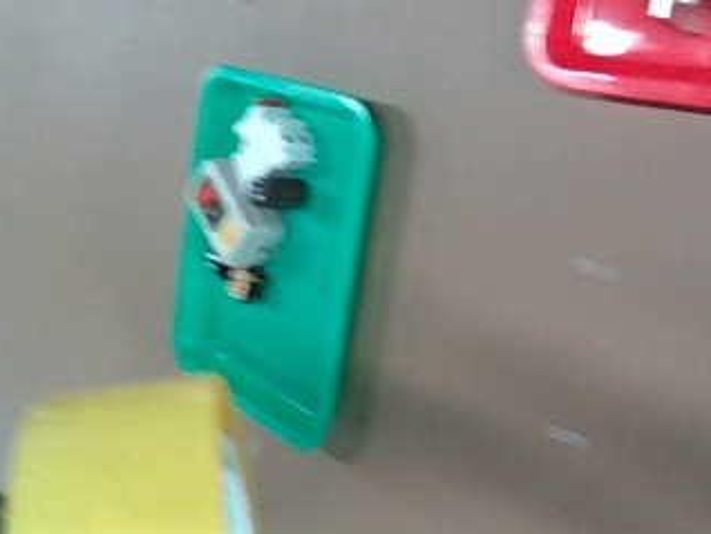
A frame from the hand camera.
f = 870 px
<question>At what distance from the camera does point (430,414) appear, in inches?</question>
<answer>around 28.9 in</answer>
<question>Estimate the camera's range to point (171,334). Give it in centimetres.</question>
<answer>around 104.6 cm</answer>
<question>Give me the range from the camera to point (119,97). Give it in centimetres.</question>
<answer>around 110.3 cm</answer>
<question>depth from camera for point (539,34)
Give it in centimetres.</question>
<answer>around 60.2 cm</answer>
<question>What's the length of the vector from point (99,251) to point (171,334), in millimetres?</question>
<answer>around 195 mm</answer>
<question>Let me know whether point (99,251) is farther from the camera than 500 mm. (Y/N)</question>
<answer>Y</answer>
